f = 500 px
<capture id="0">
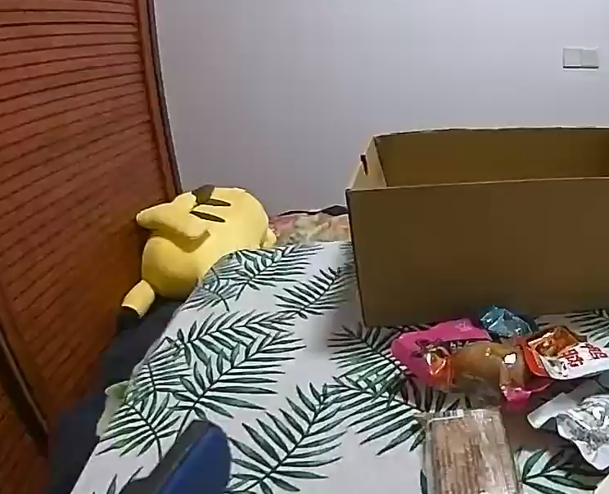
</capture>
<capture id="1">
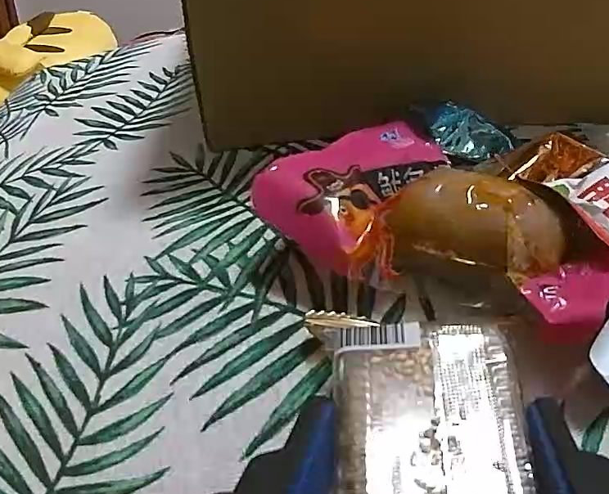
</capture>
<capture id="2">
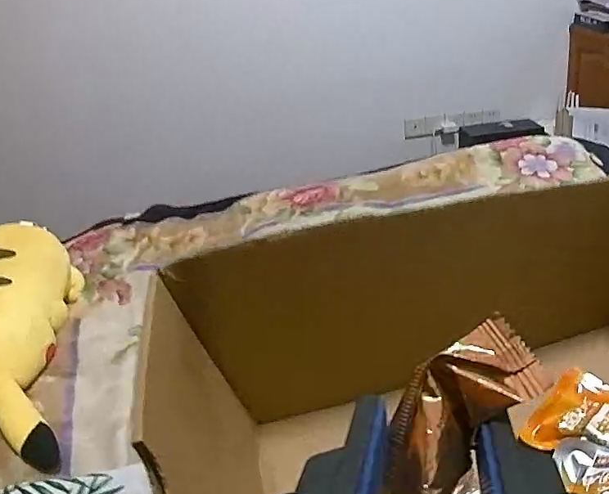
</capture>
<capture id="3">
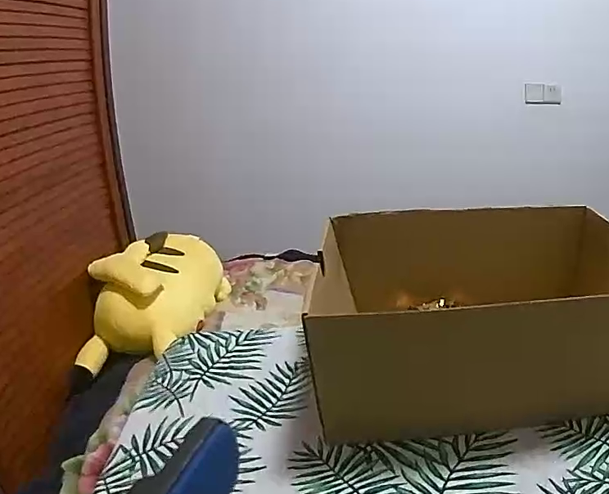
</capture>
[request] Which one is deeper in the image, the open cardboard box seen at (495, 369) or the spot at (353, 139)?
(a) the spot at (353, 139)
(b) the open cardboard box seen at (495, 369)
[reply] a
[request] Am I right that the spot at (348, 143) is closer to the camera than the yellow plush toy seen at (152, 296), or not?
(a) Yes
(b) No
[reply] b
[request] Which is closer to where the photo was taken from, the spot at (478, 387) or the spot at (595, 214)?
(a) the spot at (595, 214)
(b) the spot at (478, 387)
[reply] b
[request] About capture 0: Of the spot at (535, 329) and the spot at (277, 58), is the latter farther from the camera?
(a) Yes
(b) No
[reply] a
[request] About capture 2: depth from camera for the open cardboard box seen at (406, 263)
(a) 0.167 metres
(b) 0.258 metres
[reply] b
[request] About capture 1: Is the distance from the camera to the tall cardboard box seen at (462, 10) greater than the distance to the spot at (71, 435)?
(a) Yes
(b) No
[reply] a
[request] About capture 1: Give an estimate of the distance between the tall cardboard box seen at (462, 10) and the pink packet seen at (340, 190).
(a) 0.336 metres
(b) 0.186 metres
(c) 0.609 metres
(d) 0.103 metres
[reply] d
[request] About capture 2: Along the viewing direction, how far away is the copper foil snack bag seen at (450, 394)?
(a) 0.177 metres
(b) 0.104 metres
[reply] b
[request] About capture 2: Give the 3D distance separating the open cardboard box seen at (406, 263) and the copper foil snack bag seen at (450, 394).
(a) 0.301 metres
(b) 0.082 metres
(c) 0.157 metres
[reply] c
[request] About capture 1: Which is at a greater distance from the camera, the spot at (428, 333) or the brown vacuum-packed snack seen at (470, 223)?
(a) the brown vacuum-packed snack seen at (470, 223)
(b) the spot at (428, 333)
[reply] a
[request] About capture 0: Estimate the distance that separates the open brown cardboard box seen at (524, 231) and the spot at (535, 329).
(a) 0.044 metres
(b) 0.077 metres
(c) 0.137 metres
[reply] b
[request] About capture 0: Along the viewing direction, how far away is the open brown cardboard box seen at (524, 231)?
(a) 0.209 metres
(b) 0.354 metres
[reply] b
